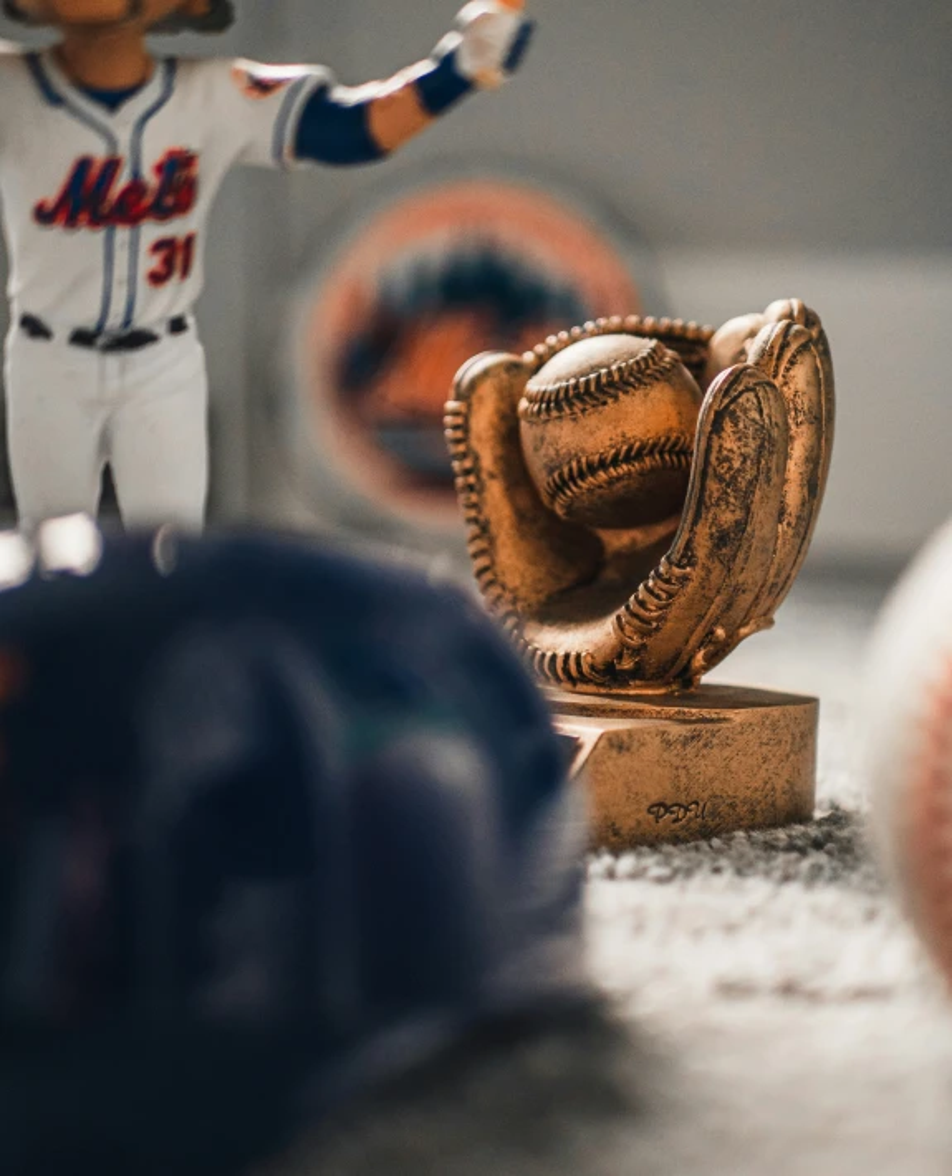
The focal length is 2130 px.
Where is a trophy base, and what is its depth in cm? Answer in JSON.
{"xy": [691, 762], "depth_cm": 47.7}
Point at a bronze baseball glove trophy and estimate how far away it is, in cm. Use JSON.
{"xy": [656, 549], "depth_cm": 52.6}
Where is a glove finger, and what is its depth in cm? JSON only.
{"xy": [714, 537], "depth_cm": 47.0}
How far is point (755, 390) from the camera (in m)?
0.47
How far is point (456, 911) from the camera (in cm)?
34.6
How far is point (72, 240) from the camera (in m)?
0.57
